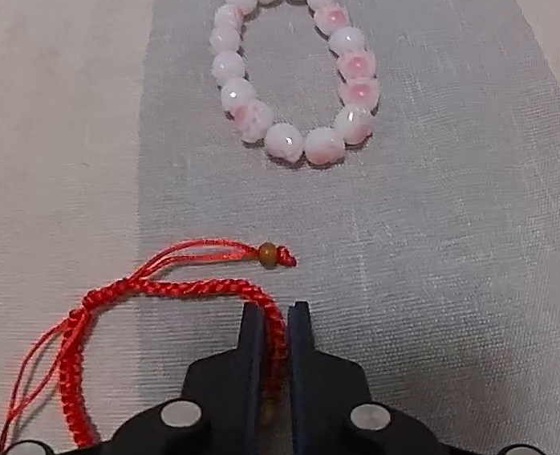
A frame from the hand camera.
So how far away from us is the surface at (78, 339) in this picture? -> Roughly 5.0 inches.
How much distance separates the camera from the surface at (52, 90)? -> I'd estimate 6.5 inches.
What's the z-distance of the surface at (121, 396) from the camera? -> Roughly 4.8 inches.
Give me the depth of the surface at (176, 153). -> 5.9 inches from the camera.
What's the camera's distance to the surface at (423, 372)? -> Estimated at 4.7 inches.
the depth at the surface at (418, 351)? -> About 4.8 inches from the camera.
